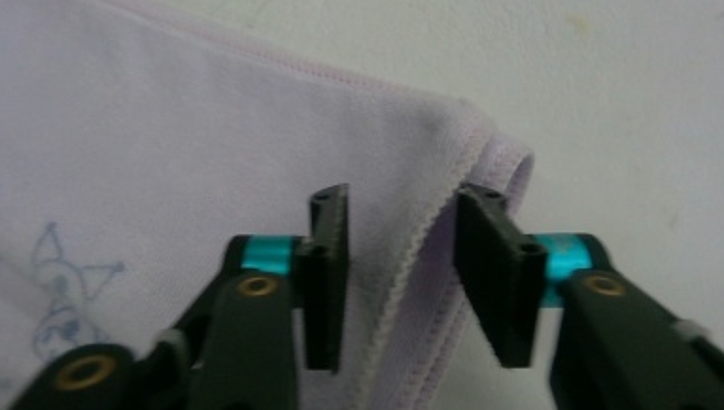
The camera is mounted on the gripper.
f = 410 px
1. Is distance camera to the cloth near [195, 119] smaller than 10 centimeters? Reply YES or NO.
NO
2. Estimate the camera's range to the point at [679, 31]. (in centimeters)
15.5 centimeters
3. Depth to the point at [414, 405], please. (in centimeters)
9.3 centimeters
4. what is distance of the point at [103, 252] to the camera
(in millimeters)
125 millimeters
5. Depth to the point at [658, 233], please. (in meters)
0.125 meters
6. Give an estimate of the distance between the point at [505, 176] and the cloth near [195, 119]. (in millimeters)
112 millimeters
